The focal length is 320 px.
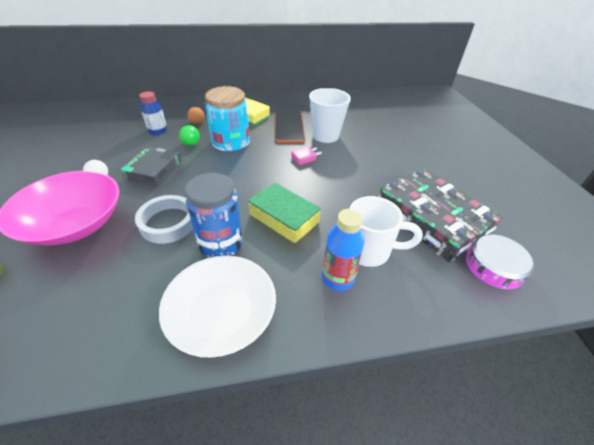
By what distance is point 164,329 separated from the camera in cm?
38.5

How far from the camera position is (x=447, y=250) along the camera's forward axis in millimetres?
497

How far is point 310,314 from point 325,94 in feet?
1.749

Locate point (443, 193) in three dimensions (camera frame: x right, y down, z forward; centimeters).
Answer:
(26.0, -5.2, 56.5)

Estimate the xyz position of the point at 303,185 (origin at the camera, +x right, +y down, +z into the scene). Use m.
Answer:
(0.012, -0.073, 0.635)

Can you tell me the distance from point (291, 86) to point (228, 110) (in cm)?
37.3

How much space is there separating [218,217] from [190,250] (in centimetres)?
11.1

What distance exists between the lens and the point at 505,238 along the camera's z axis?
1.642ft

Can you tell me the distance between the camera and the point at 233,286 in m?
0.457

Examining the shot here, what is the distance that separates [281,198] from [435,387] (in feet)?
2.966

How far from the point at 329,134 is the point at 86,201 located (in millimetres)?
511

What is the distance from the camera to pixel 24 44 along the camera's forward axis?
2.501 feet

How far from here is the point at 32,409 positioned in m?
0.342

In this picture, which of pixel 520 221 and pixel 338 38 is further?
pixel 338 38

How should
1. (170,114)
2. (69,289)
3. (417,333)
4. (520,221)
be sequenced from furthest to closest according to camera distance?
1. (170,114)
2. (520,221)
3. (69,289)
4. (417,333)

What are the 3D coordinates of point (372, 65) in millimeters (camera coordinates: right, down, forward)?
(226, -470, 948)

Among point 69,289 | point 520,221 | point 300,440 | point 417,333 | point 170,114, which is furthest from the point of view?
point 300,440

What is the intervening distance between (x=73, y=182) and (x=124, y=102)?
407 millimetres

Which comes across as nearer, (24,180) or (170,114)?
(24,180)

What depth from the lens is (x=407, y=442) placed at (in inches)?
36.70

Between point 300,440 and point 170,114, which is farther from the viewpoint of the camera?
point 300,440

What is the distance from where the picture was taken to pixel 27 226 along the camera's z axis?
0.507 m

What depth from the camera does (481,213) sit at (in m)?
0.530
